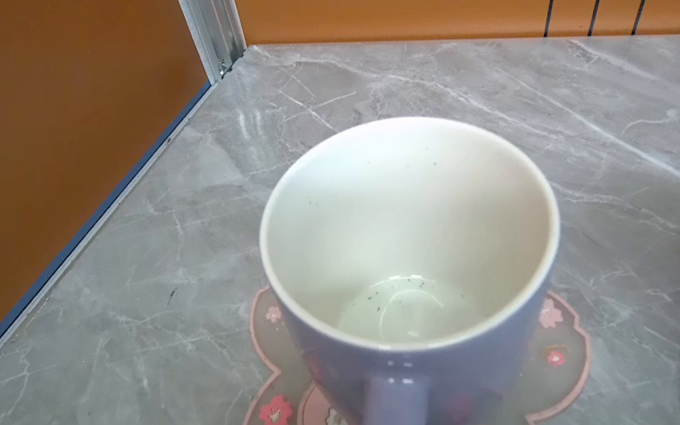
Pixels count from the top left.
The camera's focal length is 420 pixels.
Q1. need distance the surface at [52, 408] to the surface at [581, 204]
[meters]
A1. approx. 0.284 m

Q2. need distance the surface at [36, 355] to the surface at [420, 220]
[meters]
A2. approx. 0.207 m

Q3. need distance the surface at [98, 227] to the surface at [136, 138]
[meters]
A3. approx. 0.144 m

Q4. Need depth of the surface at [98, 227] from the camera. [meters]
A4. approx. 0.287 m

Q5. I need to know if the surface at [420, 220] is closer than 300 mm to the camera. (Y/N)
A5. Y

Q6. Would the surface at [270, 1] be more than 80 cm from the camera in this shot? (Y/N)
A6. N

